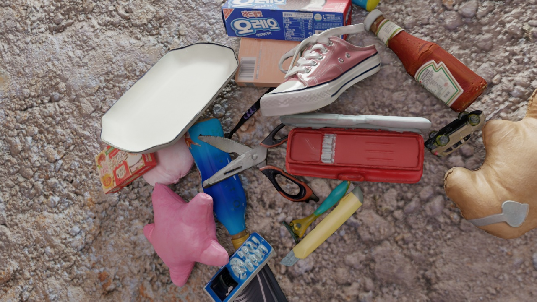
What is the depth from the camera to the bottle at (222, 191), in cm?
63.8
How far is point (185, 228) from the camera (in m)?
0.599
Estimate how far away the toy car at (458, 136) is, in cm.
56.6
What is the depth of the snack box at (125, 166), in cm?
68.5
